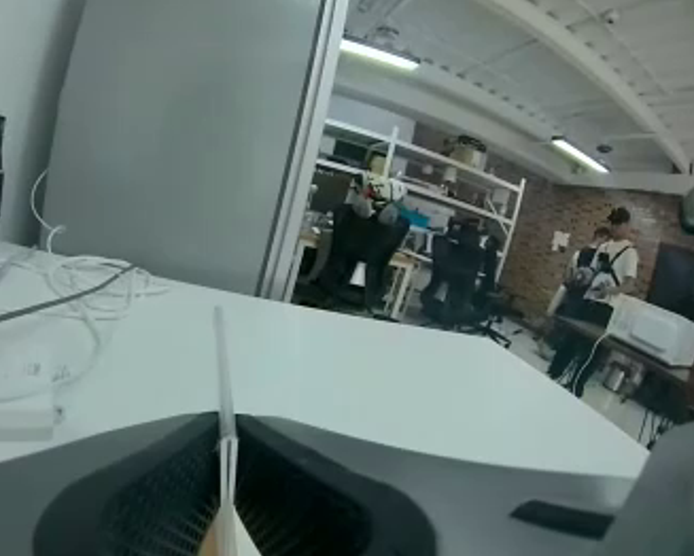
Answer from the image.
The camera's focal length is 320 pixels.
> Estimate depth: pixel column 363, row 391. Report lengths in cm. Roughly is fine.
41 cm
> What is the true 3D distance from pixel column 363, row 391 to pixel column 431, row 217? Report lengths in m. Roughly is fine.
4.05 m
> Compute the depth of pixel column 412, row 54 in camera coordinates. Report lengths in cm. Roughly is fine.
336 cm
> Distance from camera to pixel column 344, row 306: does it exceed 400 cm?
no
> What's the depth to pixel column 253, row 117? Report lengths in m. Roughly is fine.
0.58 m
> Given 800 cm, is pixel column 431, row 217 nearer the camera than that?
yes
